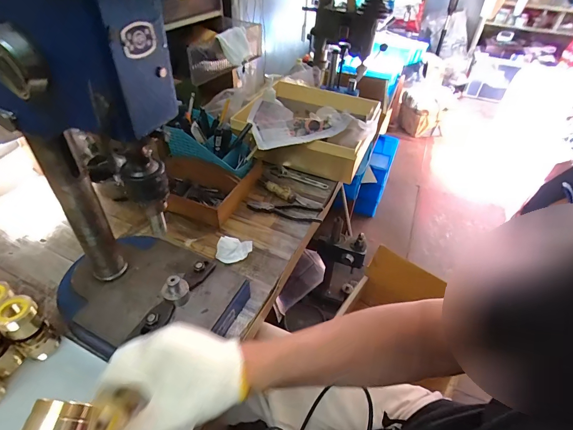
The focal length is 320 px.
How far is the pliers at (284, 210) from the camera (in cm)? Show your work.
Edges: (247, 205), (322, 220)
Actual size parallel to the image plane: about 16.1 cm
Size in the image = sqrt((322 - 247)^2 + (220 - 205)^2) = 76 px
Depth = focal length * actual size / size in the image = 320 * 16.1 / 76 = 67.8 cm
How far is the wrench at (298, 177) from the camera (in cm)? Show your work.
Edges: (269, 169), (328, 185)
Actual size parallel to the image plane: about 14.5 cm
Size in the image = sqrt((328 - 269)^2 + (185 - 169)^2) = 61 px
Depth = focal length * actual size / size in the image = 320 * 14.5 / 61 = 76.1 cm
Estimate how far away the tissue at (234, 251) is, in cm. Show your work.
Edges: (216, 250), (252, 250)
Actual size parallel to the image plane: about 6.5 cm
Size in the image = 252 - 216 = 36 px
Depth = focal length * actual size / size in the image = 320 * 6.5 / 36 = 57.8 cm
